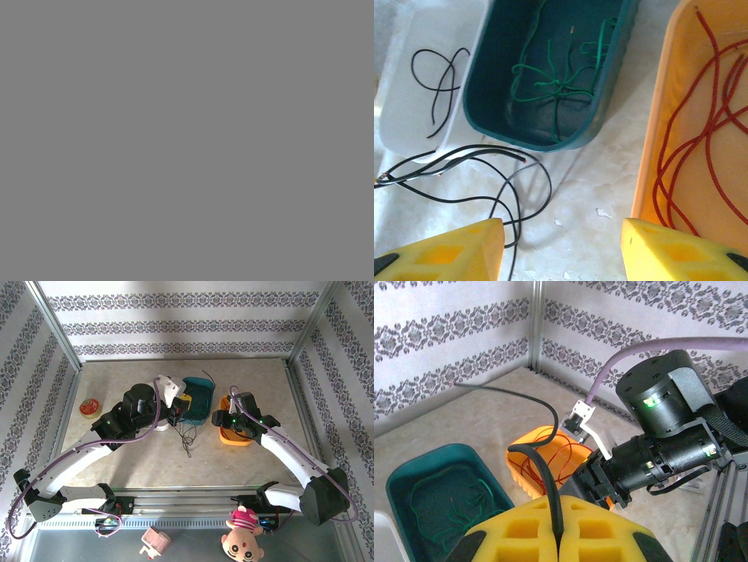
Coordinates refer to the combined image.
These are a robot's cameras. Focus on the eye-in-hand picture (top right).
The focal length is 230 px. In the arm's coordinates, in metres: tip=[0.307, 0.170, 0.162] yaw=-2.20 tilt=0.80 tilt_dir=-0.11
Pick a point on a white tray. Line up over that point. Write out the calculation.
White tray: at (409, 117)
Spot straight below the gripper: (632, 208)
Error right in the picture ≈ -0.321 m
Error up in the picture ≈ 0.133 m
Picture right, in the arm's axes = (cos(yaw), sin(yaw)) = (cos(-2.20), sin(-2.20)) = (-0.589, -0.808)
Picture up, in the arm's axes = (-sin(yaw), cos(yaw)) = (0.808, -0.589)
Move = error right × picture right + error up × picture up = -0.321 × (-0.589, -0.808) + 0.133 × (0.808, -0.589) = (0.297, 0.181) m
New position = tip + move = (0.307, 0.170) + (0.297, 0.181) = (0.604, 0.351) m
Distance to move = √(0.297² + 0.181²) = 0.348 m
Lined up to begin with (within 0.02 m)? 0.348 ≥ 0.02, so no
